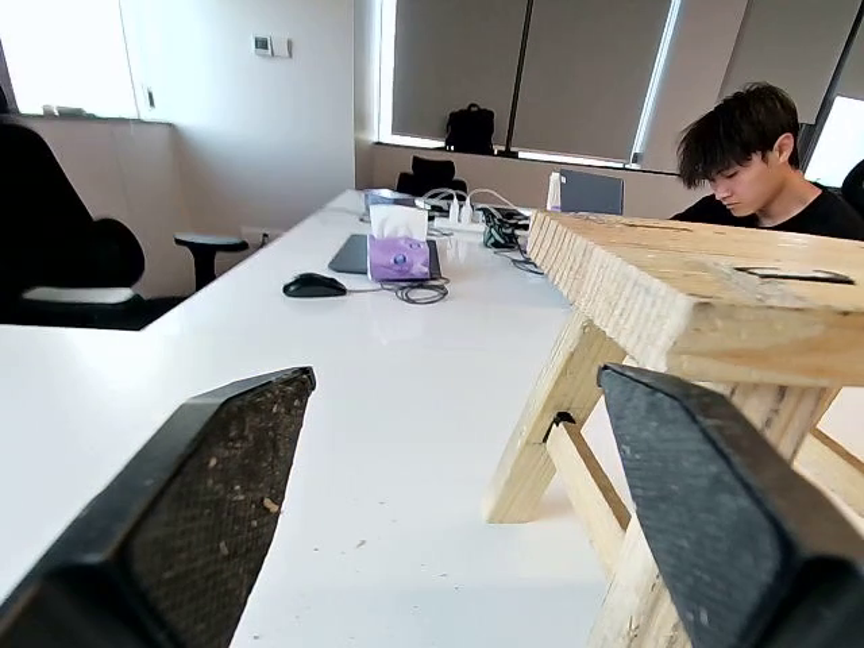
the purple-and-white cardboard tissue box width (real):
0.077 meters.
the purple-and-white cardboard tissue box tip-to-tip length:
0.114 meters.
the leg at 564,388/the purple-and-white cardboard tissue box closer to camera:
The leg.
